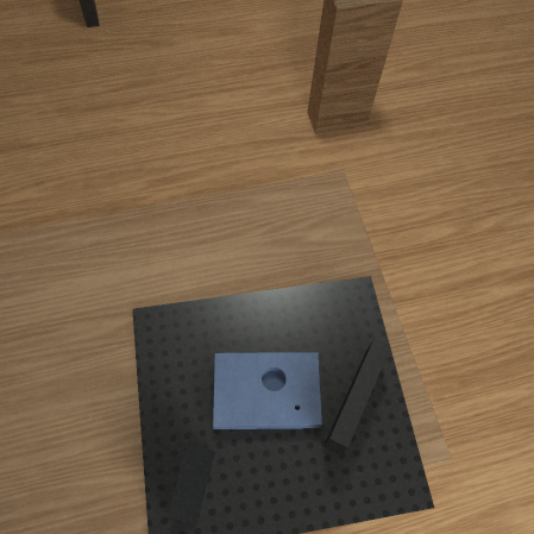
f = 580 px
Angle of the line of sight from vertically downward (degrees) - 27 degrees
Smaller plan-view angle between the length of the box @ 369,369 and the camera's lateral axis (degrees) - 63 degrees
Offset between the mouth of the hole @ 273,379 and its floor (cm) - 1.9 cm
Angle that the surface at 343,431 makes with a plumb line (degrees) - 90 degrees
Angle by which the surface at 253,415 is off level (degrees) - 0 degrees
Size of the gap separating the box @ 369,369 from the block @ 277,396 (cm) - 1.7 cm
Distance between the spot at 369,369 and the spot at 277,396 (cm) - 16.0 cm
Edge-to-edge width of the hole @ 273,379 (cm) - 4.2 cm
